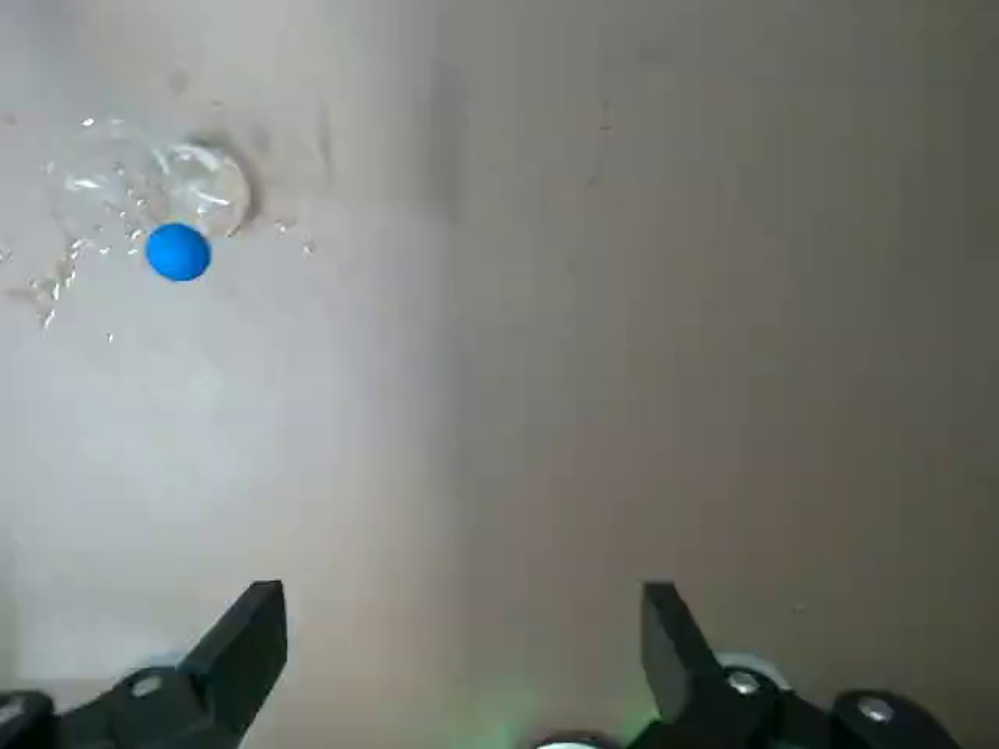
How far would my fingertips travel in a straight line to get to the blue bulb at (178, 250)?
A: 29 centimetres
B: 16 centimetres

A: 29 centimetres

